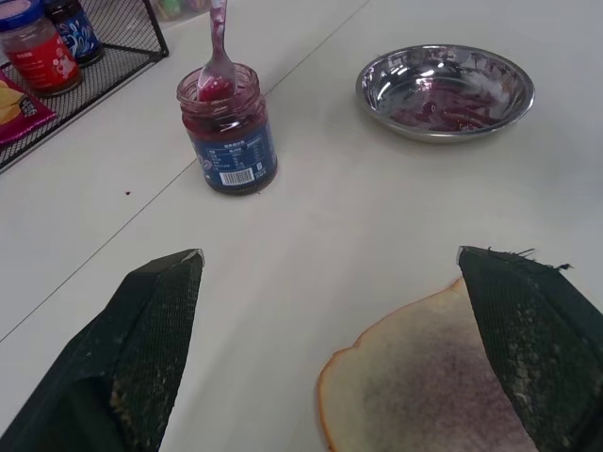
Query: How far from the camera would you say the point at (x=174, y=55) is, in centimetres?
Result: about 44.8 cm
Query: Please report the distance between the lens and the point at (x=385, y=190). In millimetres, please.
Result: about 268 mm
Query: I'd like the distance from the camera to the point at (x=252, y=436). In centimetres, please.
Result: about 17.6 cm
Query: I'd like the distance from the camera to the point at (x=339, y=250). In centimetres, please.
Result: about 23.9 cm
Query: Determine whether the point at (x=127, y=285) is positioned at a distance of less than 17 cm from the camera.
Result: yes
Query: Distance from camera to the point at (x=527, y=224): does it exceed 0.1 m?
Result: yes
